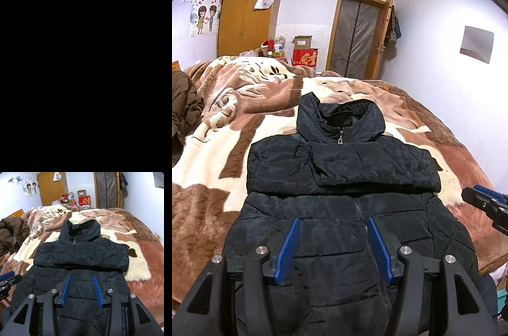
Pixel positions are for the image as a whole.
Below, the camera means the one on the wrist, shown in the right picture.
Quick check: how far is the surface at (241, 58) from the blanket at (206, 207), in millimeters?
785 mm
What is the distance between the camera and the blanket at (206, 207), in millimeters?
260 mm
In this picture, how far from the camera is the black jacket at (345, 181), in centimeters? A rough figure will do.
33 cm
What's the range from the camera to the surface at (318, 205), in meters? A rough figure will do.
0.30 m
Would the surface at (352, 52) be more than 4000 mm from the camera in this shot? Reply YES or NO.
NO
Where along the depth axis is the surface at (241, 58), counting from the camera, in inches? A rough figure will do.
23 in
